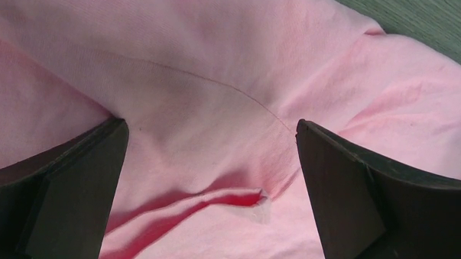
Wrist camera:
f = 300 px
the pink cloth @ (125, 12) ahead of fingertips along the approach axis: 3 centimeters
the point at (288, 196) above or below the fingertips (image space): below
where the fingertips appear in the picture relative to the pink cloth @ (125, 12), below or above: below
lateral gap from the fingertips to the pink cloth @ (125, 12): left: 4 centimeters
